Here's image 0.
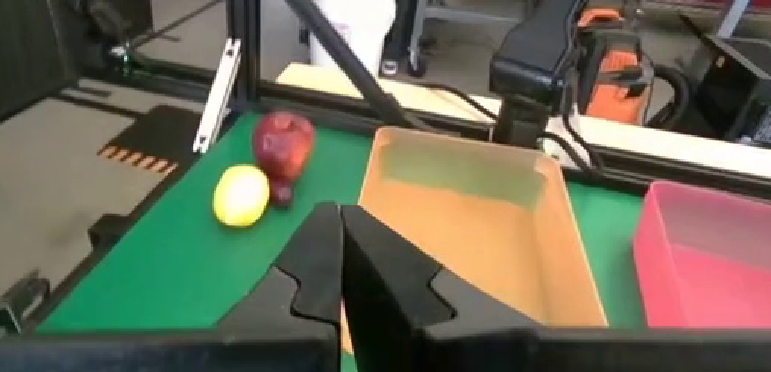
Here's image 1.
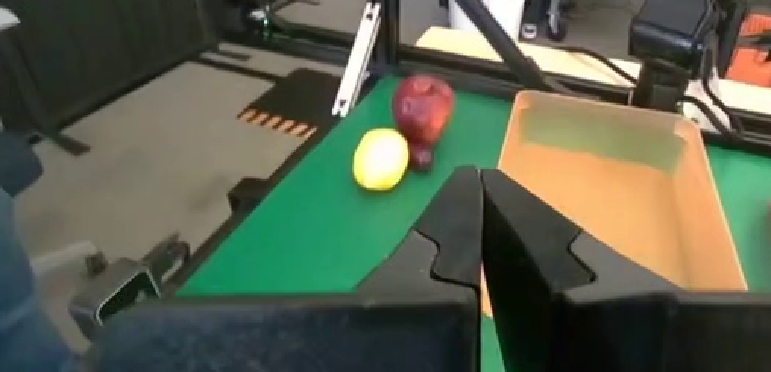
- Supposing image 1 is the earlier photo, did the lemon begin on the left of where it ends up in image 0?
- no
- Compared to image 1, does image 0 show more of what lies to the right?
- yes
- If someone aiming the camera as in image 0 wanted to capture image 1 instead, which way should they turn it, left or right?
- left
